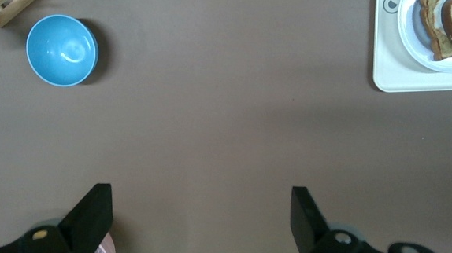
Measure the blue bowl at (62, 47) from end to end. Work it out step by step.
Actual size ~ 13.3 cm
Endpoints: (35, 24), (87, 76)
Size in pixels = sqrt((87 - 35)**2 + (76 - 24)**2) = 74 px
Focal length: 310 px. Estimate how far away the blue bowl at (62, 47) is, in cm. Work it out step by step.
Distance from the camera = focal length * actual size / size in pixels = 310 * 13.3 / 74 = 55.7 cm
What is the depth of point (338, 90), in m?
0.618
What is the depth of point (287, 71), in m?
0.615
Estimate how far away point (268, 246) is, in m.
0.671
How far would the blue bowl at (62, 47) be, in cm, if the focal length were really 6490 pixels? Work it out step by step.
Distance from the camera = focal length * actual size / size in pixels = 6490 * 13.3 / 74 = 1166.4 cm
